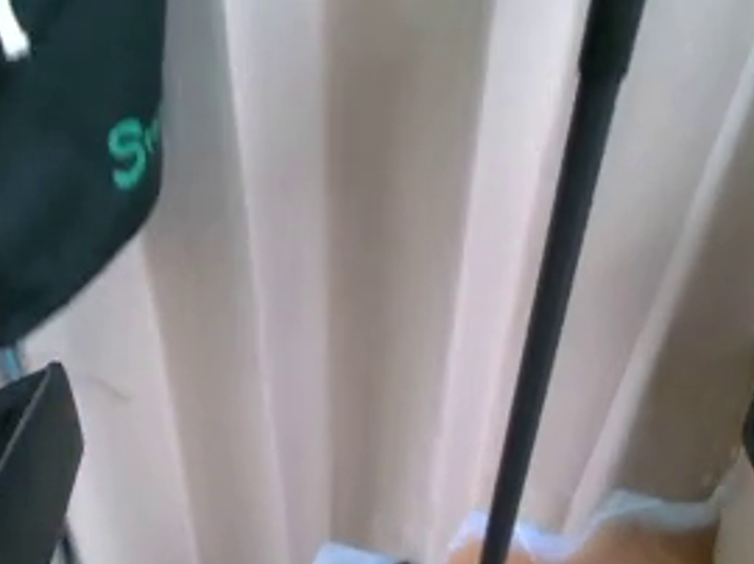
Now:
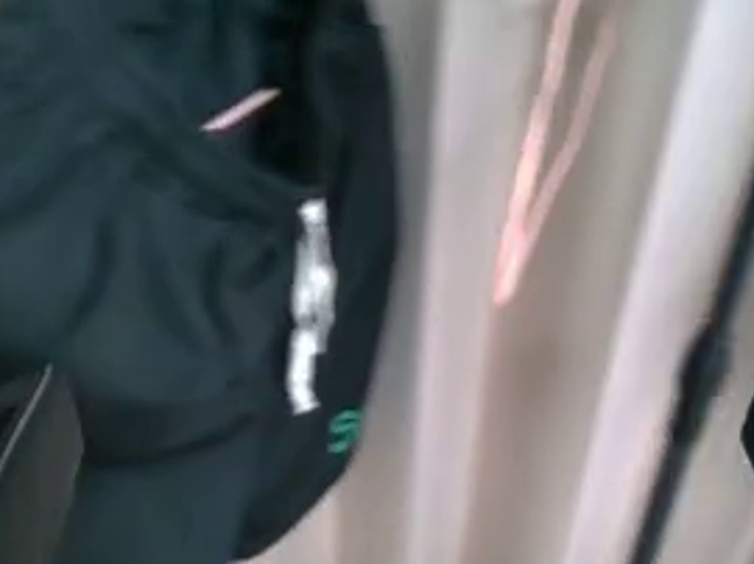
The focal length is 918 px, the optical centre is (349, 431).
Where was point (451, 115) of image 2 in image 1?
out of view
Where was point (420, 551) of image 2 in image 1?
[253, 341]
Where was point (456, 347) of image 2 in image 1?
[244, 33]
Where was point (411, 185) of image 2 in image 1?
out of view
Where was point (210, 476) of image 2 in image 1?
out of view
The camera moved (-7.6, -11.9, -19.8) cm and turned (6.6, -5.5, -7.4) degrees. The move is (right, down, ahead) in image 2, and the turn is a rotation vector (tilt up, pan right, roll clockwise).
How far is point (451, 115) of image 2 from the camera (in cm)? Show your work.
Same point in image 1: out of view, so can't triangulate
Depth ~ 67.2 cm
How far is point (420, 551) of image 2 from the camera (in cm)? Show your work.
Same point in image 1: (253, 341)
Lens distortion: small
Corrected for the turn = (253, 341) rotated by (-6.6, 5.5, 7.4) degrees = (347, 441)
Disparity in y = 441 - 551 = -110 px
Pixels from centre = 441 - 431 = 10 px
Depth = (focal length * move down - pixels from centre * move ahead) / disparity = (918 * (-11.9) - 10 * (-19.8)) / (-110) = (-10924.2 - (-198)) / (-110) = -10726.2 / (-110) = 97.5 cm
